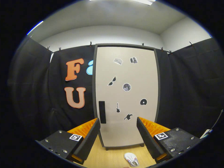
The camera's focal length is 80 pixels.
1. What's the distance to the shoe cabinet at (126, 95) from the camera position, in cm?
34.8 centimetres
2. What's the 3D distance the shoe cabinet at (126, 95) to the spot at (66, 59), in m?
1.067 metres
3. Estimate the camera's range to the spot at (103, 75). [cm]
35.8 centimetres
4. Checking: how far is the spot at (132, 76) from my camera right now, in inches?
14.0 inches
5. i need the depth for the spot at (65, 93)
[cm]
86.8 centimetres
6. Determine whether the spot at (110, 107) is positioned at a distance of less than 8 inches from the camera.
nope
